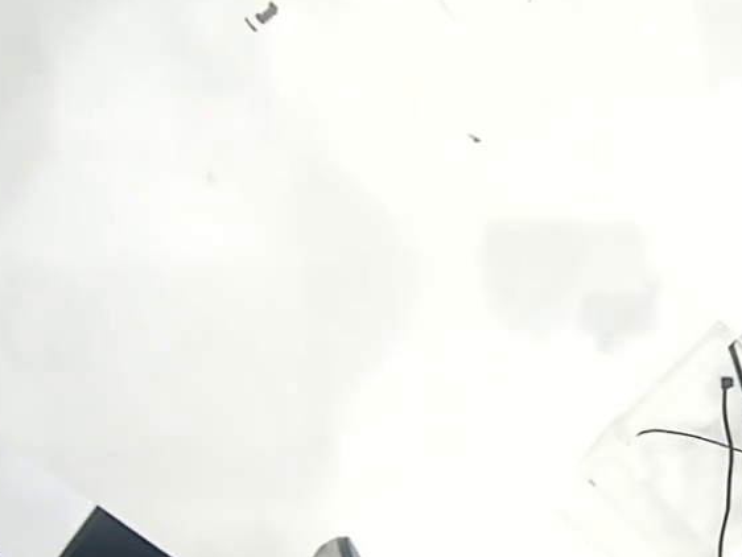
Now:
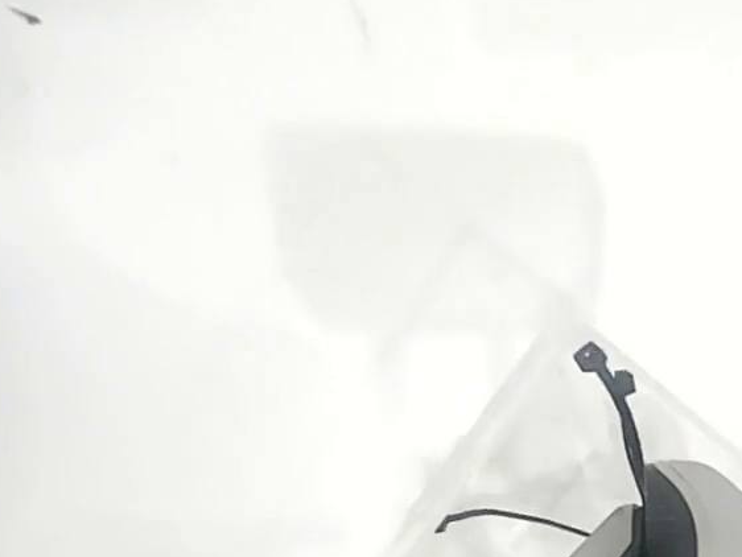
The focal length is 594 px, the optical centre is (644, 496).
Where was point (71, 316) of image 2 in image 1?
[451, 285]
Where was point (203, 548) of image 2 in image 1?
[475, 436]
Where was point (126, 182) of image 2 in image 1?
[503, 217]
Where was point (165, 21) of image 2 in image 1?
[550, 137]
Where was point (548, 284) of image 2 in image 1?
[723, 300]
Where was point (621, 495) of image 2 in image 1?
out of view
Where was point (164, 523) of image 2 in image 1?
[458, 416]
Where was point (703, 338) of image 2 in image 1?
out of view
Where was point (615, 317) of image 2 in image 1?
out of view
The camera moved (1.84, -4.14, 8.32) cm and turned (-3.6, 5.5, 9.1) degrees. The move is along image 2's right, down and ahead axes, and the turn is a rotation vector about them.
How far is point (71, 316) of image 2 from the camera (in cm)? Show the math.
In image 1: (451, 285)
Lens distortion: small
With the camera's turn undone = (451, 285) rotated by (3.6, -5.5, -9.1) degrees = (344, 273)
Parallax in x = 344 − 71 = 273 px
Pixels from centre = 344 − 644 = -300 px
Depth = (focal length × move right − pixels from centre × move ahead) ÷ parallax = (594 × 1.84 − (-300) × 8.32) ÷ 273 = (1092.96 − (-2496)) ÷ 273 = 3588.96 ÷ 273 = 13.1 cm
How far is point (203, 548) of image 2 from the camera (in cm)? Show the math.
In image 1: (475, 436)
Lens distortion: small
With the camera's turn undone = (475, 436) rotated by (3.6, -5.5, -9.1) degrees = (399, 429)
Parallax in x = 399 − 203 = 196 px
Pixels from centre = 399 − 644 = -245 px
Depth = (focal length × move right − pixels from centre × move ahead) ÷ parallax = (594 × 1.84 − (-245) × 8.32) ÷ 196 = (1092.96 − (-2038.4)) ÷ 196 = 3131.36 ÷ 196 = 16.0 cm
